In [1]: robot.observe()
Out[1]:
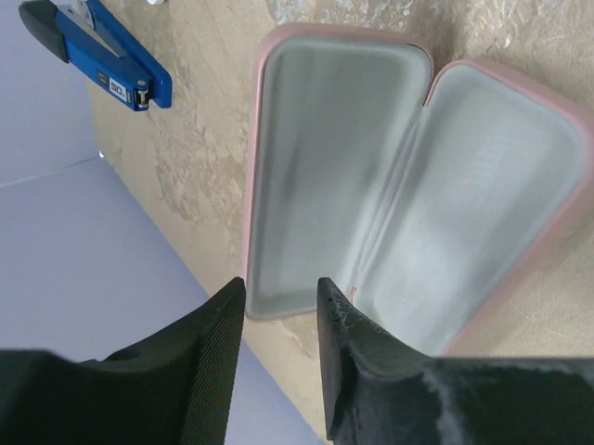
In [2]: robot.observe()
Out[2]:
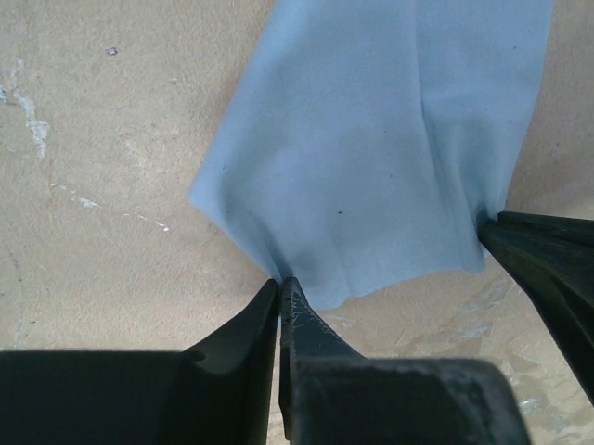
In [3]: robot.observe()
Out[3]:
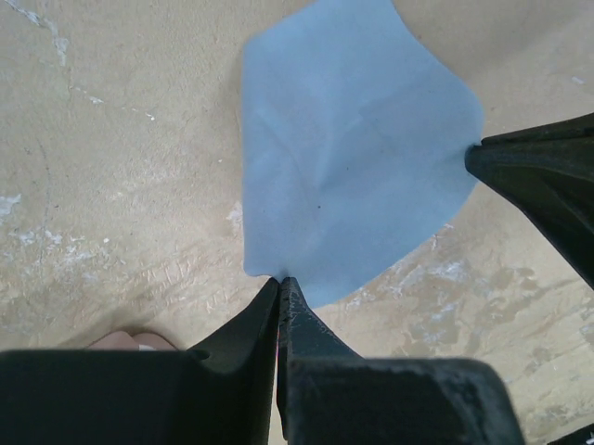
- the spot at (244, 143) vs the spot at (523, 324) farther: The spot at (523, 324)
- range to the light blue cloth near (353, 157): 20.1 centimetres
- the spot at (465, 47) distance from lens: 19.8 centimetres
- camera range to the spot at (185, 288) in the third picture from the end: 46.5 centimetres
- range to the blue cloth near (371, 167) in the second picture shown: 13.1 centimetres
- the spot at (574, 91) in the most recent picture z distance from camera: 21.6 centimetres
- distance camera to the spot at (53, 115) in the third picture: 18.3 centimetres
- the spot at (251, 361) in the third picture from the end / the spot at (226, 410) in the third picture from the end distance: 34.2 centimetres
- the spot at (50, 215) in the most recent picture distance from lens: 20.1 centimetres
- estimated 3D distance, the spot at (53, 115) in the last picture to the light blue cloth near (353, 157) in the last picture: 15.8 centimetres
